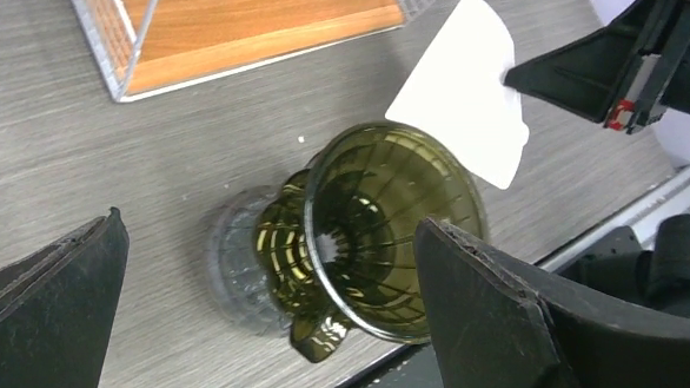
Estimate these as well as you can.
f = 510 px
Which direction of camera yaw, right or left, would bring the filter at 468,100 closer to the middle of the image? right
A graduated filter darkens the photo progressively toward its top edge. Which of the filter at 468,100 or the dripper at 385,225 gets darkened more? the filter
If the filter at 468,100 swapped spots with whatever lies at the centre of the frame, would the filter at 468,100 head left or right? left
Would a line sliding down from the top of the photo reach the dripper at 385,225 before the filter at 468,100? no
